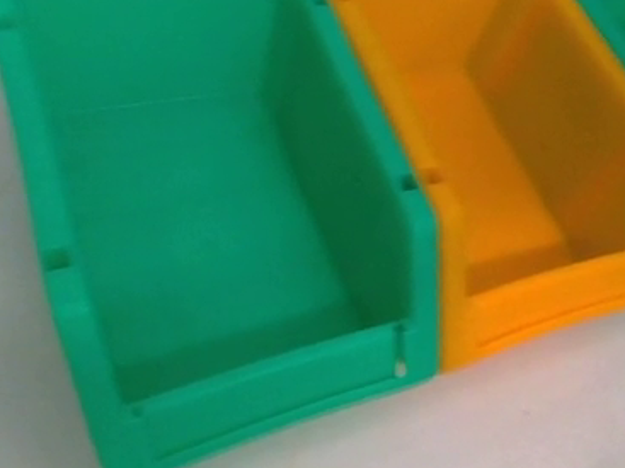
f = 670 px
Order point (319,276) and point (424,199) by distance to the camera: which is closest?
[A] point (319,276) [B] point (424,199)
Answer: B
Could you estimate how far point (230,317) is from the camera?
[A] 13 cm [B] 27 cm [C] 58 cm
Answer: B
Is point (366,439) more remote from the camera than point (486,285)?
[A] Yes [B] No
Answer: B
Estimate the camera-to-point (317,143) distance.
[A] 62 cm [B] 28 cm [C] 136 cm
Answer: B
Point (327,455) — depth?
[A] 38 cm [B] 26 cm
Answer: B
